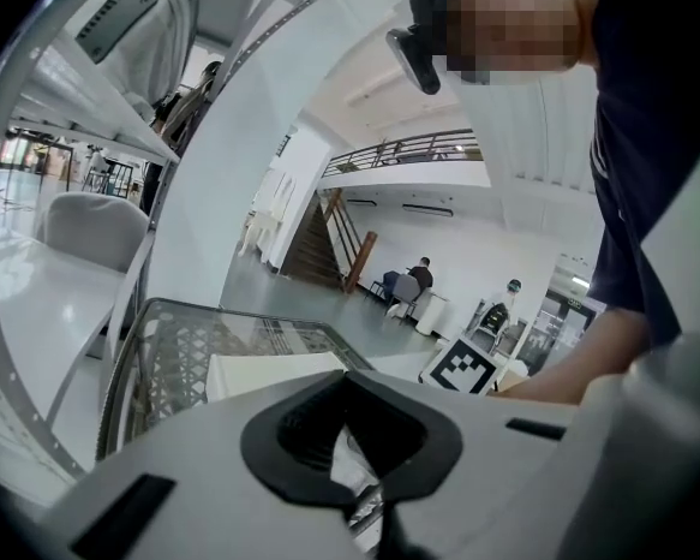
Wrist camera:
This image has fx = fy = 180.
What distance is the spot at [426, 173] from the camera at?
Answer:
Looks like 268.7 centimetres.
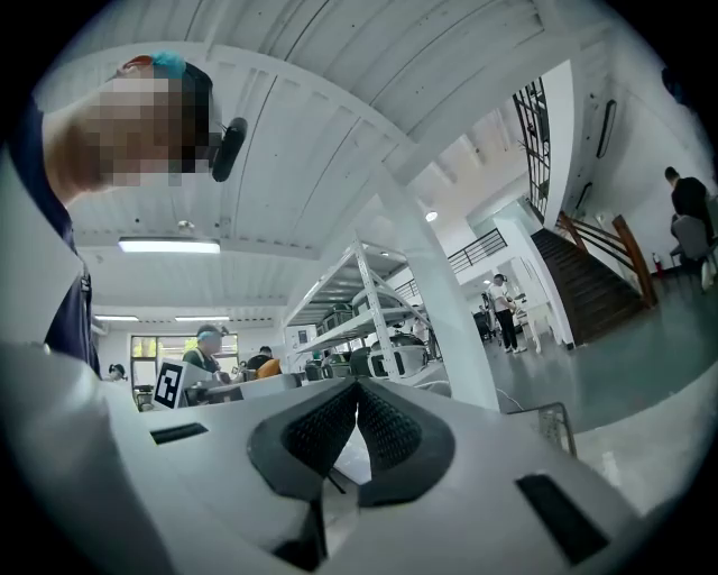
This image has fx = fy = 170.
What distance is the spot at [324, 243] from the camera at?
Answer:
Looks like 230.6 centimetres.
